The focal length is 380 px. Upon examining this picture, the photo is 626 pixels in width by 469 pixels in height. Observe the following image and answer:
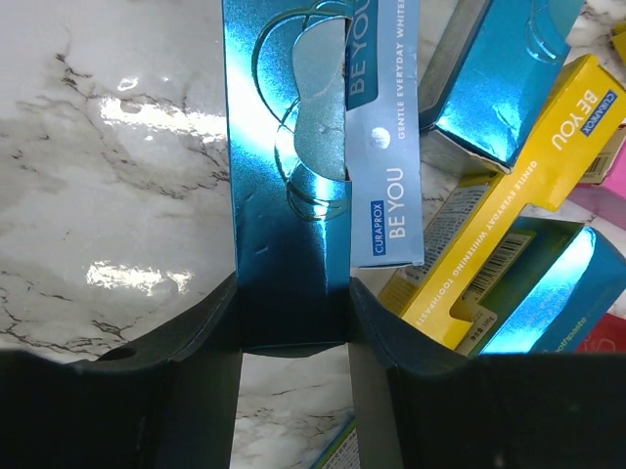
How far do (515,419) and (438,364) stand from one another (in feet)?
0.118

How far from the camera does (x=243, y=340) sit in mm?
132

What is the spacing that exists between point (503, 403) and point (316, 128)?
102 millimetres

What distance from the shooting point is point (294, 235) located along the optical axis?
0.127 m

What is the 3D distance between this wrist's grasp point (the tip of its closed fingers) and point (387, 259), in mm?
39

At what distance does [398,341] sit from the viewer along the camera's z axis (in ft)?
0.275

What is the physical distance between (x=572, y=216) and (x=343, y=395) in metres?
0.164

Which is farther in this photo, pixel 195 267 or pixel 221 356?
pixel 195 267

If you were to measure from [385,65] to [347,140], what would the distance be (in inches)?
1.24

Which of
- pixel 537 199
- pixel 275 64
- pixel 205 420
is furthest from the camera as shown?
pixel 537 199

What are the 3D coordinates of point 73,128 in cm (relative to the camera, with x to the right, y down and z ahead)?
(-10.6, -4.9, 16.7)

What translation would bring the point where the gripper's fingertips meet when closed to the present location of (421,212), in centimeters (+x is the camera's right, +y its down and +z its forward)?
(4.9, -3.0, 0.7)

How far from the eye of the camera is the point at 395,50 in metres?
0.145

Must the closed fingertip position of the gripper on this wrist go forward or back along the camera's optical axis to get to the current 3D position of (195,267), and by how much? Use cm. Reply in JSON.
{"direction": "forward", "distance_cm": 3.5}

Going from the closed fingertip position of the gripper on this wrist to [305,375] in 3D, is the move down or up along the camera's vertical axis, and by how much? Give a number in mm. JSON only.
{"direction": "down", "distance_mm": 53}

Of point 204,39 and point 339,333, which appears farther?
point 204,39

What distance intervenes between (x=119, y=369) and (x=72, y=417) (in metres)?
0.015

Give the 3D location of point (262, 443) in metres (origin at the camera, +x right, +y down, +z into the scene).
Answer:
(-0.028, 0.109, 0.204)

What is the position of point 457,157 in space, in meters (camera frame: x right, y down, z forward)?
(0.062, -0.036, 0.166)

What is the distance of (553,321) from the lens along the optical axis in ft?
0.550

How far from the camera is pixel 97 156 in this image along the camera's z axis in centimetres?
17.0

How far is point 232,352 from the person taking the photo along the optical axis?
0.120 meters

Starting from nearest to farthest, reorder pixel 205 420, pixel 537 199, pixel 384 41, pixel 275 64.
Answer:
pixel 205 420 → pixel 275 64 → pixel 384 41 → pixel 537 199

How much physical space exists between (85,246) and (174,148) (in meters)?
0.061

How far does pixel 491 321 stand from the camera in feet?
0.553

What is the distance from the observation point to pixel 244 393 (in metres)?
0.198

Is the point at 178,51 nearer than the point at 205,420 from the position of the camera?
No
